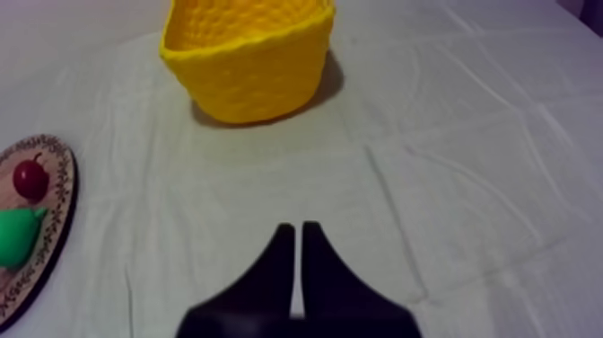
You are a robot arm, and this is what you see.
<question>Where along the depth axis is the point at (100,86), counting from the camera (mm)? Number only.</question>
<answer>467</answer>
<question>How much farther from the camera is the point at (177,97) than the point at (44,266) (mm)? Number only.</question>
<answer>152</answer>
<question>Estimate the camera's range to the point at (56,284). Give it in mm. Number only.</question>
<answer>264</answer>
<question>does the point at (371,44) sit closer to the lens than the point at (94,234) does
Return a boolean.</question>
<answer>False</answer>
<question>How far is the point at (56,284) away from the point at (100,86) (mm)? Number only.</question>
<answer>328</answer>
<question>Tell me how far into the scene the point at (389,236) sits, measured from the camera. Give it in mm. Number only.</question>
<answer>274</answer>
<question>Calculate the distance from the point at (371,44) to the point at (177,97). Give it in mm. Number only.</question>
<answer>268</answer>
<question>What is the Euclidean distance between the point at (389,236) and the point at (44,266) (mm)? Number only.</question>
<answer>335</answer>
